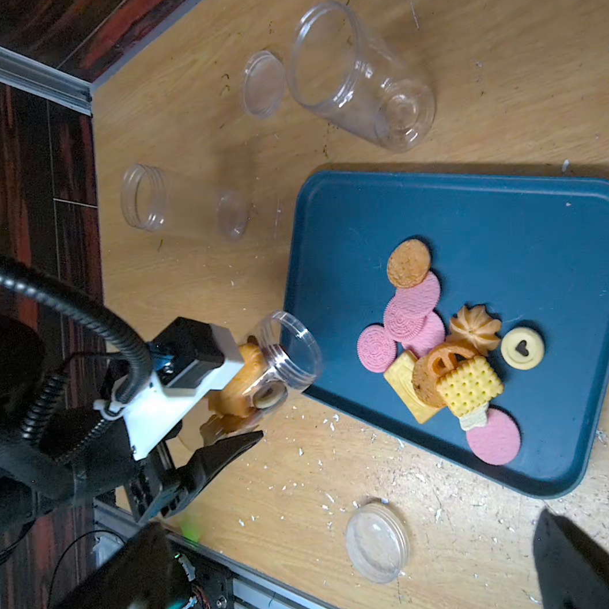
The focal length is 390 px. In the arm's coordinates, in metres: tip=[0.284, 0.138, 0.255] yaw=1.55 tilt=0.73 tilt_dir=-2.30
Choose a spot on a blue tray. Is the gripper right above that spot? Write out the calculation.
Blue tray: pixel (536, 229)
Spot straight below the gripper: (532, 388)
Offset right in the image ≈ 0.003 m
Offset up in the image ≈ 0.113 m
Image right, in the arm's axes = (cos(yaw), sin(yaw)) = (cos(1.55), sin(1.55)) = (0.021, 1.000)
Image up, in the arm's axes = (-sin(yaw), cos(yaw)) = (-1.000, 0.021)
Move = offset right × image right + offset up × image up = 0.003 × (0.021, 1.000) + 0.113 × (-1.000, 0.021) = (-0.113, 0.005) m
New position = tip + move = (0.284, 0.138) + (-0.113, 0.005) = (0.171, 0.143) m
Distance to move = √((-0.113)² + 0.005²) = 0.113 m
Lined up (within 0.02 m)? 0.113 ≥ 0.02, so no
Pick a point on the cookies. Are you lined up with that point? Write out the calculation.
Cookies: pixel (441, 348)
Spot straight below the gripper: (532, 388)
Offset right in the image ≈ -0.065 m
Offset up in the image ≈ 0.027 m
Image right, in the arm's axes = (cos(yaw), sin(yaw)) = (cos(1.55), sin(1.55)) = (0.021, 1.000)
Image up, in the arm's axes = (-sin(yaw), cos(yaw)) = (-1.000, 0.021)
Move = offset right × image right + offset up × image up = -0.065 × (0.021, 1.000) + 0.027 × (-1.000, 0.021) = (-0.028, -0.064) m
New position = tip + move = (0.284, 0.138) + (-0.028, -0.064) = (0.256, 0.074) m
Distance to move = √((-0.028)² + (-0.064)²) = 0.070 m
Lined up (within 0.02 m)? 0.070 ≥ 0.02, so no
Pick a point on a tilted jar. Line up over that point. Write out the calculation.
Tilted jar: pixel (288, 360)
Spot straight below the gripper: (532, 388)
Offset right in the image ≈ -0.157 m
Offset up in the image ≈ 0.019 m
Image right, in the arm's axes = (cos(yaw), sin(yaw)) = (cos(1.55), sin(1.55)) = (0.021, 1.000)
Image up, in the arm's axes = (-sin(yaw), cos(yaw)) = (-1.000, 0.021)
Move = offset right × image right + offset up × image up = -0.157 × (0.021, 1.000) + 0.019 × (-1.000, 0.021) = (-0.022, -0.157) m
New position = tip + move = (0.284, 0.138) + (-0.022, -0.157) = (0.262, -0.019) m
Distance to move = √((-0.022)² + (-0.157)²) = 0.159 m
Lined up before moving (within 0.02 m)? 0.159 ≥ 0.02, so no
